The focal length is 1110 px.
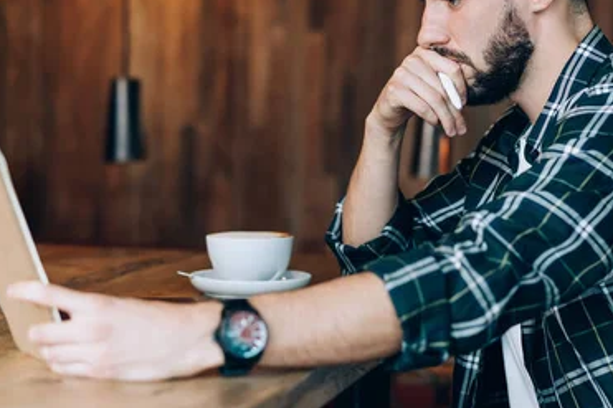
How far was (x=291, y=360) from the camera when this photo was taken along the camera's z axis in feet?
3.42

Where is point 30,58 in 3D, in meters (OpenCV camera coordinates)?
(-1.20, -0.63, 4.88)

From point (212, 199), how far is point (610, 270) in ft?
12.1

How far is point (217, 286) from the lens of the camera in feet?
4.65

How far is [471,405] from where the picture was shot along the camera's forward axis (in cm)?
148

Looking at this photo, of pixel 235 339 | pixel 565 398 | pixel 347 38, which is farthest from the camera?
pixel 347 38

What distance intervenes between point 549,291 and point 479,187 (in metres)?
0.57

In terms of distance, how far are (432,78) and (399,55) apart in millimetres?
2955

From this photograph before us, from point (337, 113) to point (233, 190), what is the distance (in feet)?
1.84

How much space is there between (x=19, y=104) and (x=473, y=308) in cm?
415

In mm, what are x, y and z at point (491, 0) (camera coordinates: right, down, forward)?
(249, -273, 1485)

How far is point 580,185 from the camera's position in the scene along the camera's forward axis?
44.0 inches

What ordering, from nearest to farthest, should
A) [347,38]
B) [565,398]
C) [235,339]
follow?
1. [235,339]
2. [565,398]
3. [347,38]

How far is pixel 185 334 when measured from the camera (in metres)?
1.02

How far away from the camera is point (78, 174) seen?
4882 millimetres

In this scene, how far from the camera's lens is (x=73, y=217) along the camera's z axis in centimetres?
490

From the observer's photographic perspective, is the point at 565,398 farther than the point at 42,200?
No

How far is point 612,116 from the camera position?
1207 millimetres

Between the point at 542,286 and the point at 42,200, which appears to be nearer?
the point at 542,286

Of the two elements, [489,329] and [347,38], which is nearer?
[489,329]

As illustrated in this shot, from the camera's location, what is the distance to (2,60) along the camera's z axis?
4927mm

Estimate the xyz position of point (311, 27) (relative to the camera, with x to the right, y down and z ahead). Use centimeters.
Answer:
(2, -73, 457)

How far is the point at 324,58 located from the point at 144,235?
110 centimetres
